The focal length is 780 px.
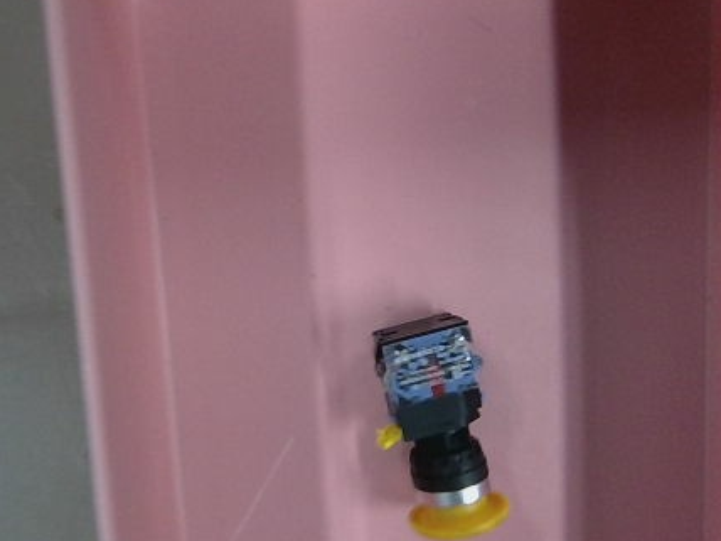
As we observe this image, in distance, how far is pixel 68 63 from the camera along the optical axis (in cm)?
20.5

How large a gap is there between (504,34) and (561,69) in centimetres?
2.6

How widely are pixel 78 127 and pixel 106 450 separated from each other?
8.9 centimetres

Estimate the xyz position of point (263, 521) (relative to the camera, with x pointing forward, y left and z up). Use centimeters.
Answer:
(30.7, 3.9, -10.0)

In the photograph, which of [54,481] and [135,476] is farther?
[54,481]

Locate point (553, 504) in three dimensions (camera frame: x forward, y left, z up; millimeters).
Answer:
(327, -80, -97)

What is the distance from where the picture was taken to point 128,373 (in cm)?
24.4

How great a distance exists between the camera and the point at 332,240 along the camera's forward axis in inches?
11.88

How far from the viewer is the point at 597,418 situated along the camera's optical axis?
0.326m

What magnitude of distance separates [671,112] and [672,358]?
0.098 meters

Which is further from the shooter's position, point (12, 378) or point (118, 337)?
point (12, 378)

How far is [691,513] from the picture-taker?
0.337 meters

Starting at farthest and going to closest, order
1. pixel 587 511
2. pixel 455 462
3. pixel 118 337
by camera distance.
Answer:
pixel 587 511, pixel 455 462, pixel 118 337

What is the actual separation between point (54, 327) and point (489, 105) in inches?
7.38

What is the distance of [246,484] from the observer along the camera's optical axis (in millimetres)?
304

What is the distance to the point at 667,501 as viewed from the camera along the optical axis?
13.18 inches

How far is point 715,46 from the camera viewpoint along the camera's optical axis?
0.317 meters

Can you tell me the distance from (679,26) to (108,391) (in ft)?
0.828

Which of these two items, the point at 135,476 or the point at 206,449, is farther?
the point at 206,449

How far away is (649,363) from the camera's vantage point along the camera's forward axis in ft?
1.073

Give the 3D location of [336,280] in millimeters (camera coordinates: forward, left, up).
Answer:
(303, 10, -4)

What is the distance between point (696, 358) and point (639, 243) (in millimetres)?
54

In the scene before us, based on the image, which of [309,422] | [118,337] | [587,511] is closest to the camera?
[118,337]
